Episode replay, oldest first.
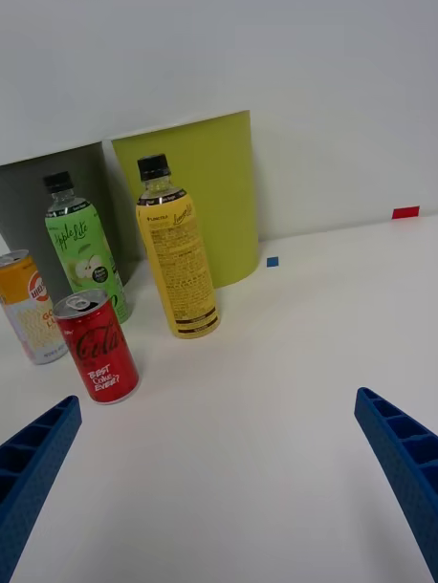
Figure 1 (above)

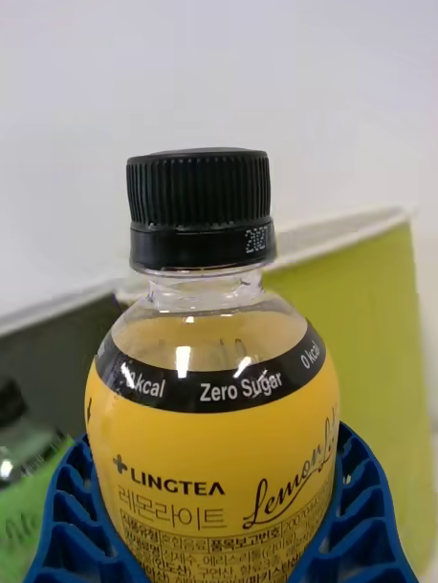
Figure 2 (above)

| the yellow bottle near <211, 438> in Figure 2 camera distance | 8.0 centimetres |
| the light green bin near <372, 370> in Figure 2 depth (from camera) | 19.7 centimetres |
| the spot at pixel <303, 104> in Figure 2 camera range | 32.1 centimetres |
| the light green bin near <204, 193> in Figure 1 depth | 48.8 centimetres |
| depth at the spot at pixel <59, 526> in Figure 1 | 26.4 centimetres |
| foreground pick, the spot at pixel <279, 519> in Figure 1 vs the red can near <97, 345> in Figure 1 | the spot at pixel <279, 519> in Figure 1 |
